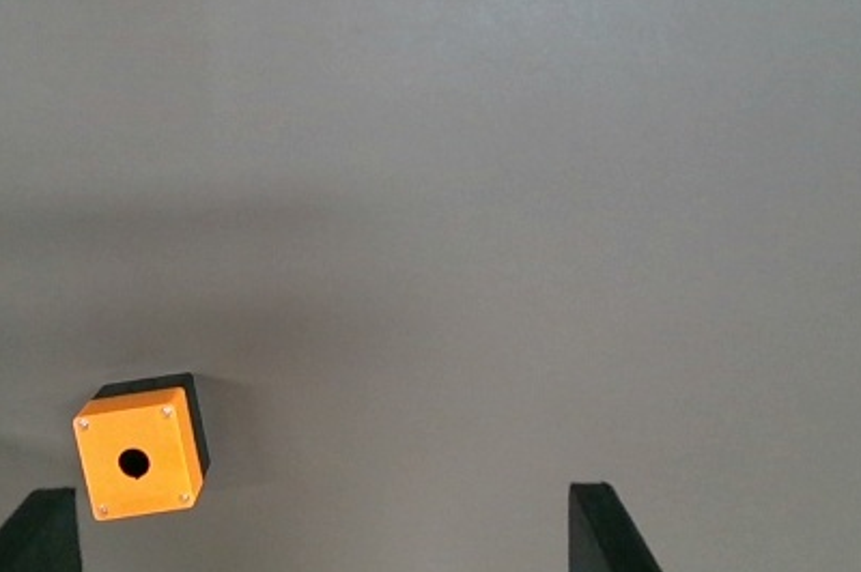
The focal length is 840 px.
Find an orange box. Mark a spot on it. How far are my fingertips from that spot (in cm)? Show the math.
Where the fingertips would meet: pixel (325, 499), depth ≈ 16.4 cm
Orange box: pixel (143, 446), depth ≈ 57.6 cm
Forward = object depth − fingertip depth = 57.6 − 16.4 = 41.2 cm
Right of the fingertips ≈ -15.3 cm
Down from the fingertips ≈ 11.3 cm
Straight-line distance = √(forward² + right² + down²) = √(41.2² + (-15.3)² + 11.3²) = 45.4 cm
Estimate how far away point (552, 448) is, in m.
0.644
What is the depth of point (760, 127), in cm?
60.8
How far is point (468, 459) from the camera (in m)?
0.645
